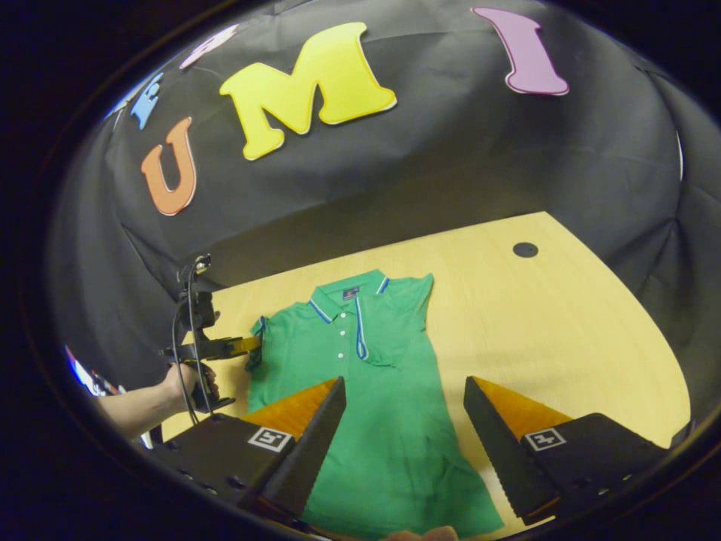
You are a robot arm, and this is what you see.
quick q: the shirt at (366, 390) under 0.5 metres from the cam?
yes
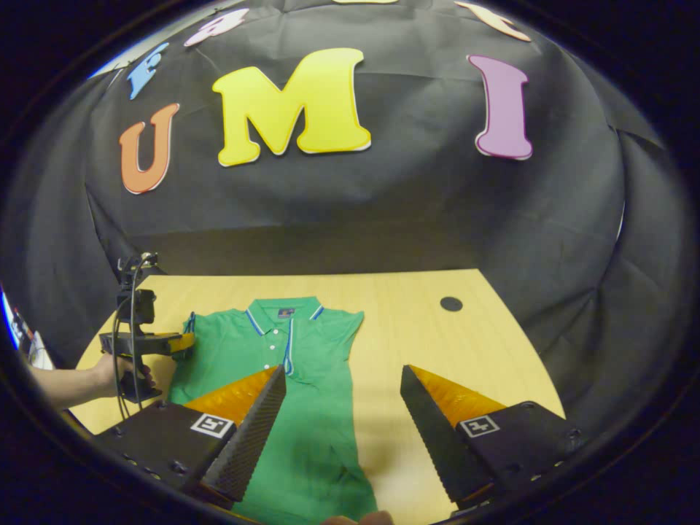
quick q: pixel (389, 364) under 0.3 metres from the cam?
no
